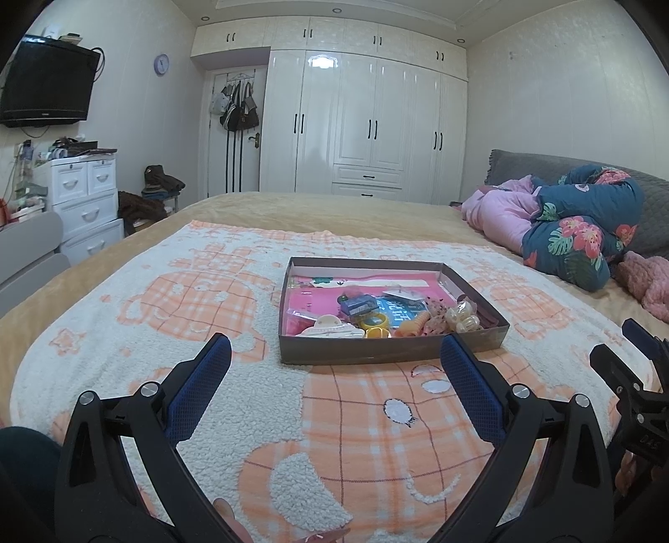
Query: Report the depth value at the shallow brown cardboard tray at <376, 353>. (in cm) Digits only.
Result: 26.6
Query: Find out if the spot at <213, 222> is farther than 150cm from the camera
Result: No
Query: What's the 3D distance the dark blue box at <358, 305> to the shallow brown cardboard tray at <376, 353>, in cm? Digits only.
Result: 7.4
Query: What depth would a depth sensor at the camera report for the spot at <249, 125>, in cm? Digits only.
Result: 273.3
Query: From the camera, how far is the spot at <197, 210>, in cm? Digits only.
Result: 95.9
